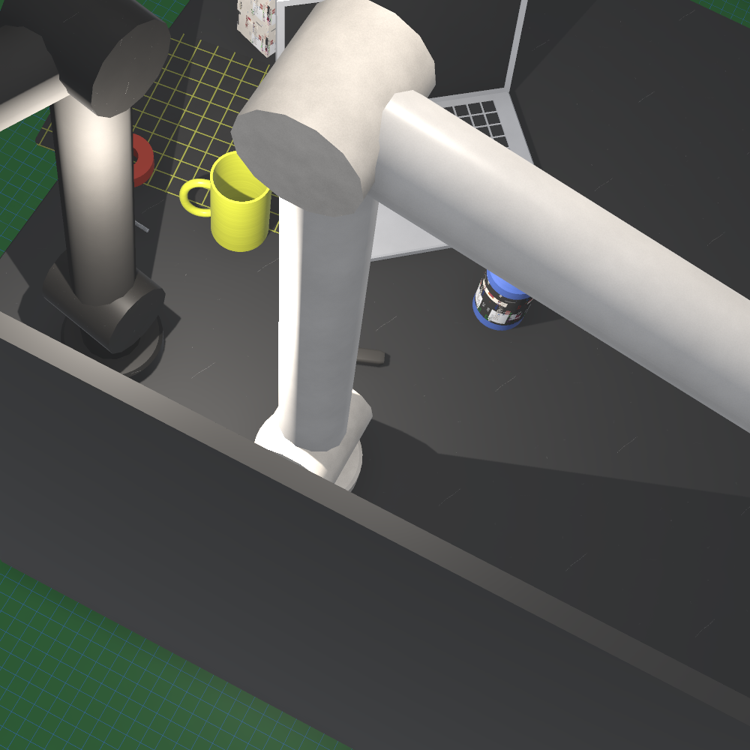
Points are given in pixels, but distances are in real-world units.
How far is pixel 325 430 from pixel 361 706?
60.1 cm

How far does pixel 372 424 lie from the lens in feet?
4.619

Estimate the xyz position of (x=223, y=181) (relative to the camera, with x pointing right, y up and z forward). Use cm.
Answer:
(-18.2, 23.1, 143.8)

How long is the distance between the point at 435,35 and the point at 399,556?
2.517 ft

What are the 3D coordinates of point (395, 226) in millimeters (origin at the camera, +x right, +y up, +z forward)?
(26, 185, 1500)

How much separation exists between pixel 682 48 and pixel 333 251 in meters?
1.008

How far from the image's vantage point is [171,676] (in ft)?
6.638

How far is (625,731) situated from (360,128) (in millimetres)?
659

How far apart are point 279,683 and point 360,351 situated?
2.046 ft

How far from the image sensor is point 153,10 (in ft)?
8.354

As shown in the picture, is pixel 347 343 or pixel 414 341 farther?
pixel 414 341

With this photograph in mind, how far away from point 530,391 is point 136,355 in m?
0.469

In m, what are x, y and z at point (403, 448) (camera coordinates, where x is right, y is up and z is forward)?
(0.034, -0.085, 1.401)

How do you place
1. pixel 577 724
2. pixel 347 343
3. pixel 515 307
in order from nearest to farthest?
pixel 347 343 < pixel 577 724 < pixel 515 307

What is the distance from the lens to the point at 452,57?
4.998ft

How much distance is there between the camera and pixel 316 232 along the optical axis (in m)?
0.842

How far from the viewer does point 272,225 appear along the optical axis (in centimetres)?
149.4

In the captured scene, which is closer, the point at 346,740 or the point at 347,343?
the point at 347,343

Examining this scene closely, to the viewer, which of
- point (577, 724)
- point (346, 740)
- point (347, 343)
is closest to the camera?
point (347, 343)

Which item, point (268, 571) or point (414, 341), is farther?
point (414, 341)

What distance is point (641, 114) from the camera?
5.342 ft

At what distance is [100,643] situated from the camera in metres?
2.030

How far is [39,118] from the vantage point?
241.1 cm
